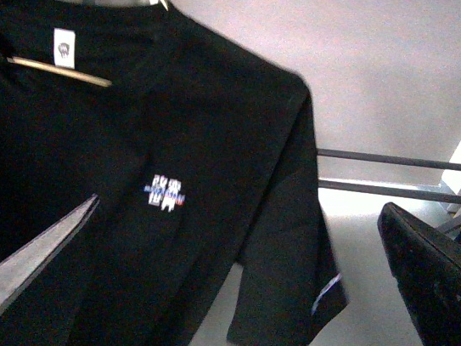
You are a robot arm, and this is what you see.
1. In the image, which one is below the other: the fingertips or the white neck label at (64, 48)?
In the image, the fingertips are below the white neck label at (64, 48).
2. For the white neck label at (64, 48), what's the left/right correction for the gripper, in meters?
0.131 m left to line up with the white neck label at (64, 48).
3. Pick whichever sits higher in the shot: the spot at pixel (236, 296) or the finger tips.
The finger tips are higher in the shot.
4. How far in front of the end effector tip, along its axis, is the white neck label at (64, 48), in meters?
Close to 0.217 m.
